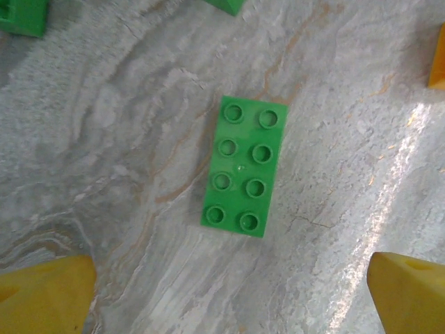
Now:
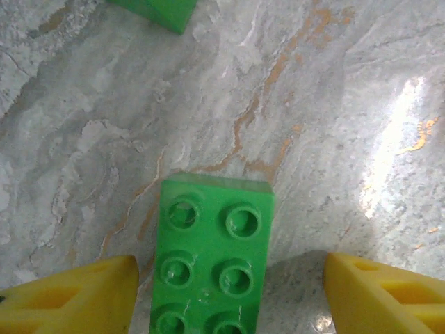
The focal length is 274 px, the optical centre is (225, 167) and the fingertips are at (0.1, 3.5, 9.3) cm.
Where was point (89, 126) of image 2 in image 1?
[172, 71]
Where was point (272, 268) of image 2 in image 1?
[283, 169]
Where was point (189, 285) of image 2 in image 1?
[234, 156]
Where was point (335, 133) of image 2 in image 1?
[329, 81]
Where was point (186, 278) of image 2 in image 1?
[233, 152]
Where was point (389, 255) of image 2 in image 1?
[361, 162]
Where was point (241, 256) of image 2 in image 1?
[266, 141]
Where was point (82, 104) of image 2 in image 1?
[169, 57]
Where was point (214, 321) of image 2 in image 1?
[247, 180]
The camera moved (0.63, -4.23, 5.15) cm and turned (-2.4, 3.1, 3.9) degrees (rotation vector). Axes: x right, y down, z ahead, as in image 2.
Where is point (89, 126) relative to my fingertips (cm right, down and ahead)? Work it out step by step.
Match in image 1: (172, 71)
Lens distortion: small
Corrected for the turn = (172, 71) rotated by (2.4, -3.1, -3.9) degrees = (148, 61)
Shift in y = 61 - 126 = -65 px
Pixels from centre = 61 - 167 = -106 px
Depth = (focal length · move down - pixels from centre · move ahead) / shift = (274 · (-4.23) - (-106) · 5.15) / (-65) = (-1159.02 - (-545.9)) / (-65) = -613.12 / (-65) = 9.4 cm
Right of the camera = (x - centre x) · depth / focal length = (89 - 225) · 9.4 / 274 = -4.7 cm
Down from the camera = (y - centre y) · depth / focal length = (126 - 167) · 9.4 / 274 = -1.4 cm
From the fingertips = (right, down, depth) - fingertips = (-4.7, -1.4, 9.4) - (0.1, 3.5, 9.3) = (-4.8, -4.9, 0.1) cm
Between the fingers? no
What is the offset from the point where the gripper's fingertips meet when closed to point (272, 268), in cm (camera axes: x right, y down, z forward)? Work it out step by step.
Match in image 1: (283, 169)
Lens distortion: small
Corrected for the turn = (283, 169) rotated by (2.4, -3.1, -3.9) degrees = (267, 154)
Shift in y = 154 - 268 = -114 px
Pixels from centre = 154 - 167 = -13 px
Depth = (focal length · move down - pixels from centre · move ahead) / shift = (274 · (-4.23) - (-13) · 5.15) / (-114) = (-1159.02 - (-66.95)) / (-114) = -1092.07 / (-114) = 9.6 cm
Right of the camera = (x - centre x) · depth / focal length = (272 - 225) · 9.6 / 274 = 1.6 cm
Down from the camera = (y - centre y) · depth / focal length = (268 - 167) · 9.6 / 274 = 3.5 cm
From the fingertips = (right, down, depth) - fingertips = (1.6, 3.5, 9.6) - (0.1, 3.5, 9.3) = (1.5, 0.0, 0.3) cm
Between the fingers? yes
